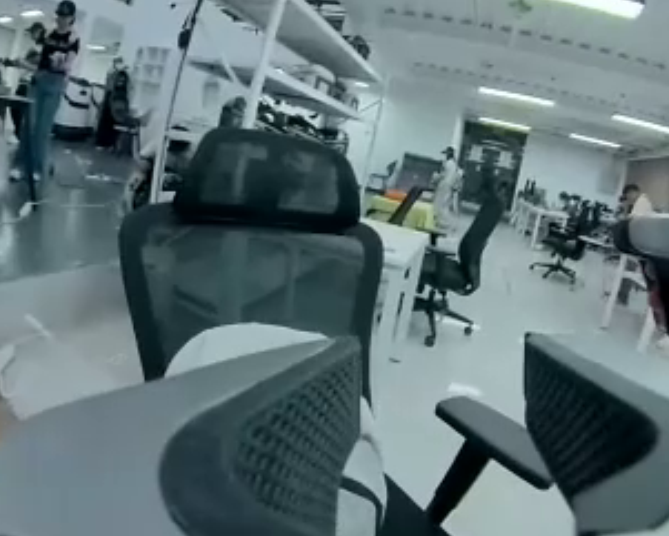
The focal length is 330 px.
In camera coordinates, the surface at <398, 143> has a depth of 417.8cm.
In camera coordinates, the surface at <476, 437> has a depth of 50.9cm.
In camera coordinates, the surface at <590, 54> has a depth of 240.7cm.
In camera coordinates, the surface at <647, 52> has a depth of 192.8cm.
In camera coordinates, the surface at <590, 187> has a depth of 358.4cm.
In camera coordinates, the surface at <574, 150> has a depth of 350.1cm.
